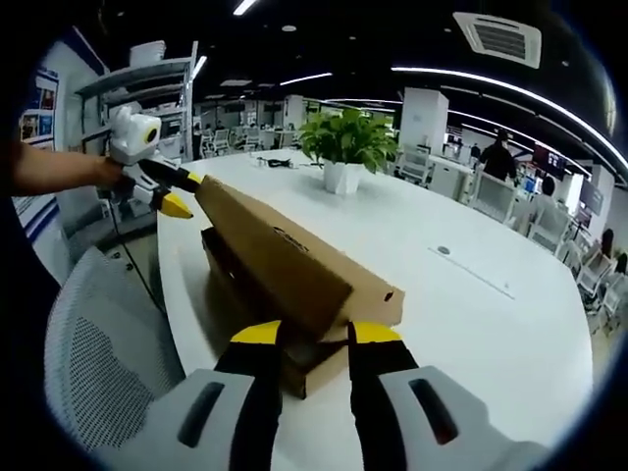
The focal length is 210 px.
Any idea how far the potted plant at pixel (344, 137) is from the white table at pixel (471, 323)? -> The distance separating the potted plant at pixel (344, 137) and the white table at pixel (471, 323) is roughly 59.5 cm.
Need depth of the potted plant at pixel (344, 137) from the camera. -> In camera coordinates, the potted plant at pixel (344, 137) has a depth of 59.5 cm.
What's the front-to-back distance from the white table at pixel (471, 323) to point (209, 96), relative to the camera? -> The camera's distance to point (209, 96) is greater than its distance to the white table at pixel (471, 323) by 490.9 cm.
